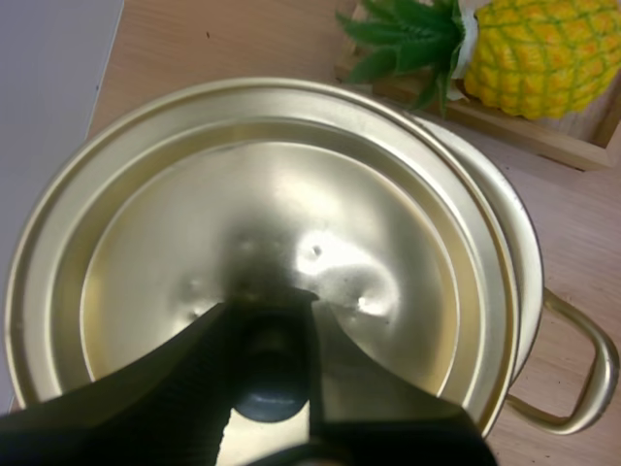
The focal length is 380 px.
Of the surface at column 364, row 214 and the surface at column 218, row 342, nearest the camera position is the surface at column 218, row 342.
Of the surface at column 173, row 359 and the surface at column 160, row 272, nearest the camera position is the surface at column 173, row 359.
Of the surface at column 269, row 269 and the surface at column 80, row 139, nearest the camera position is the surface at column 269, row 269.
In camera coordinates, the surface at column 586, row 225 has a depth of 22.7 cm.
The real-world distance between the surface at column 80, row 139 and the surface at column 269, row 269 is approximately 19.7 cm.
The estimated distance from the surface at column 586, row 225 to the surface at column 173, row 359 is 24.5 cm.
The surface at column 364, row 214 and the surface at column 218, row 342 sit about 6.4 cm from each other.
